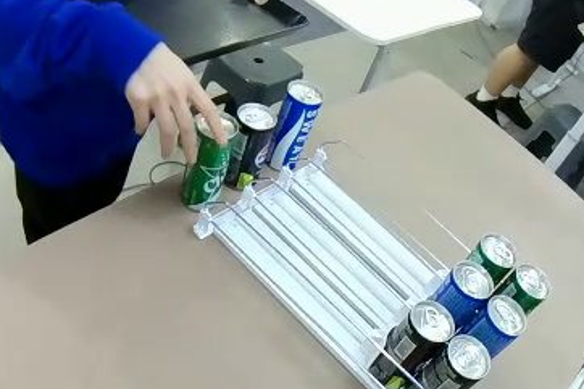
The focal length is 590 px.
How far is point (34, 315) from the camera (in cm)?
60.4
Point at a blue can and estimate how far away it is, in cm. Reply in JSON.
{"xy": [499, 325], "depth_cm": 60.8}
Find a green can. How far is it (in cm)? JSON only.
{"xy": [202, 184], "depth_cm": 71.8}
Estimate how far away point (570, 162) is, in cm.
227.2
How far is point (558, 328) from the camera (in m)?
0.843
